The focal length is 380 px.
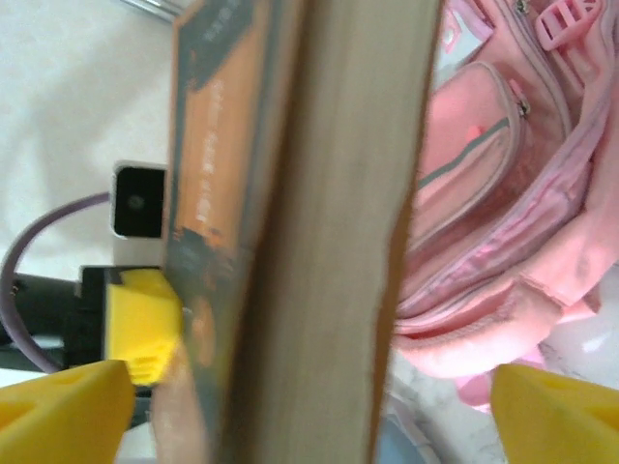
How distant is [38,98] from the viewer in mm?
677

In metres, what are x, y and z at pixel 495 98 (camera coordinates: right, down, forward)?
(0.146, -0.108, 0.296)

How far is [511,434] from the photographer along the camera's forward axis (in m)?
0.085

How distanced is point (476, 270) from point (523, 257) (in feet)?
0.106

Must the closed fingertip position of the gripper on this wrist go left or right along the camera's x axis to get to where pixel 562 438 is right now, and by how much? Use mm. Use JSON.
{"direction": "right", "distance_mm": 45}

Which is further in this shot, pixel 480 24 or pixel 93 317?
pixel 480 24

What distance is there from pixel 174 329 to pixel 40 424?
0.272 feet

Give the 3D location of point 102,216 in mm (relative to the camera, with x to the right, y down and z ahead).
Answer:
(-403, -37, 735)

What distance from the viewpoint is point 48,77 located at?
2.243 feet

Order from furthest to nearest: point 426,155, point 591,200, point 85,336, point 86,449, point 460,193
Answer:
point 426,155 > point 460,193 > point 591,200 > point 85,336 > point 86,449

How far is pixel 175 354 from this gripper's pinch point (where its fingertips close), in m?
0.079

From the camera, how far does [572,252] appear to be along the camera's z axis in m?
0.236

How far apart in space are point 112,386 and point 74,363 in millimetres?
138

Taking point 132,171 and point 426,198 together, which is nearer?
point 132,171

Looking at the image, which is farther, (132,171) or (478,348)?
(478,348)

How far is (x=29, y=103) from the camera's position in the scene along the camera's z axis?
0.672 meters

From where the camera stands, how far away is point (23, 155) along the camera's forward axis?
67.1 centimetres

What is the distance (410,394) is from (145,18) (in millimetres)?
821

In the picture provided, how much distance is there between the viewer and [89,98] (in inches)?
28.17

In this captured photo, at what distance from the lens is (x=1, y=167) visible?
0.657 m

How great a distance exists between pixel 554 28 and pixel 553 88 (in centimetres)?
4.9

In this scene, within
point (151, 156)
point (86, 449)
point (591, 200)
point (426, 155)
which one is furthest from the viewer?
point (151, 156)

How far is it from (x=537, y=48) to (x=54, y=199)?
2.516ft

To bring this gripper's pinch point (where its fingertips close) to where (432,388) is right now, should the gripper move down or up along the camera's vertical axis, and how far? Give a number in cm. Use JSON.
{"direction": "down", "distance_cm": 11.6}

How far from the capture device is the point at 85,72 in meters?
0.710

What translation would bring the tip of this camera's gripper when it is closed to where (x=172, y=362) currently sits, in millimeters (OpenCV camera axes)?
(-56, 15, 60)

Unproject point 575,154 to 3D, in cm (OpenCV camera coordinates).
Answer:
(16.9, -5.1, 23.9)
